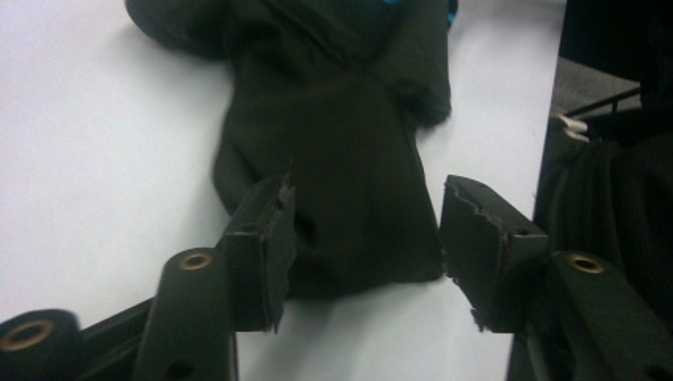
Question: How much is the distance from the spot at pixel x=649, y=234 to the spot at pixel x=34, y=48, in millimetres?
Answer: Estimated: 466 mm.

Question: Which is the closer of the two, the spot at pixel x=5, y=113 or the spot at pixel x=499, y=338?
Answer: I'd say the spot at pixel x=499, y=338.

Question: Quick one: depth of the spot at pixel x=34, y=48, in millimetres?
Answer: 259 mm or so.

Question: Please give distance of the spot at pixel x=637, y=197 from the spot at pixel x=526, y=172. In millimetres, please.
Answer: My estimate is 82 mm.

